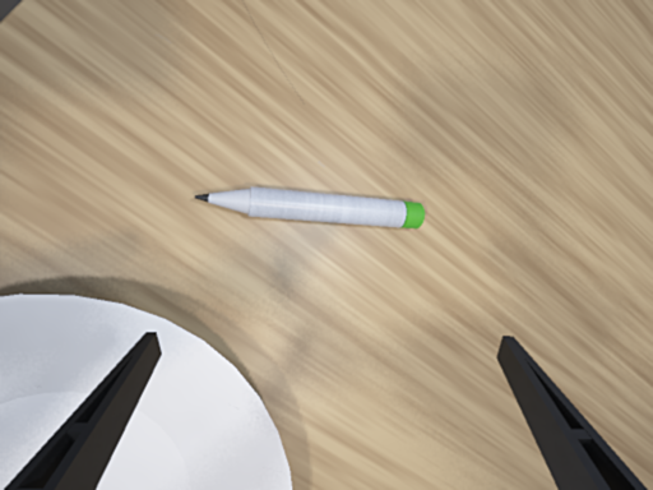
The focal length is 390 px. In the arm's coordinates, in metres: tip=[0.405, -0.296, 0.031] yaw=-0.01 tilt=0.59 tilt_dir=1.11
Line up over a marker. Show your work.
Marker: pixel (319, 207)
Going straight down, the gripper lands at: (274, 302)
Gap right in the image ≈ 0.019 m
Gap up in the image ≈ 0.046 m
Image right, in the arm's axes = (cos(yaw), sin(yaw)) = (cos(-0.01), sin(-0.01)) = (1.000, -0.010)
Image up, in the arm's axes = (-sin(yaw), cos(yaw)) = (0.010, 1.000)
Move = gap right * image right + gap up * image up = 0.019 * (1.000, -0.010) + 0.046 * (0.010, 1.000) = (0.019, 0.046) m
New position = tip + move = (0.405, -0.296) + (0.019, 0.046) = (0.424, -0.250) m
Distance to move = sqrt(0.019^2 + 0.046^2) = 0.050 m
Lined up before the move (within 0.02 m)? 0.050 >= 0.02, so no
